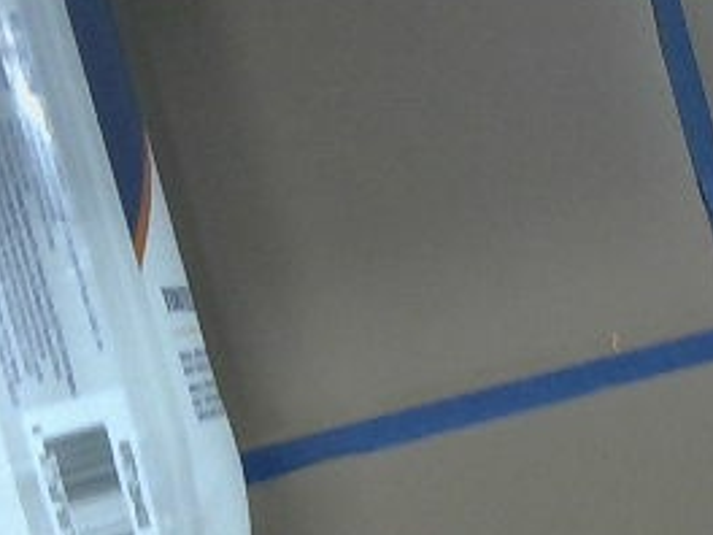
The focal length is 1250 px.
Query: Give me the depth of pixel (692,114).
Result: Roughly 0.375 metres.
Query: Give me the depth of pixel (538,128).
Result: Roughly 0.371 metres.
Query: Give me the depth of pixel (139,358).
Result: Roughly 0.287 metres.
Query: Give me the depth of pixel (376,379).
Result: Roughly 0.361 metres.
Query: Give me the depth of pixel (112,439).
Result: Roughly 0.282 metres.
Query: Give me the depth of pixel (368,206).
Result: Roughly 0.366 metres.
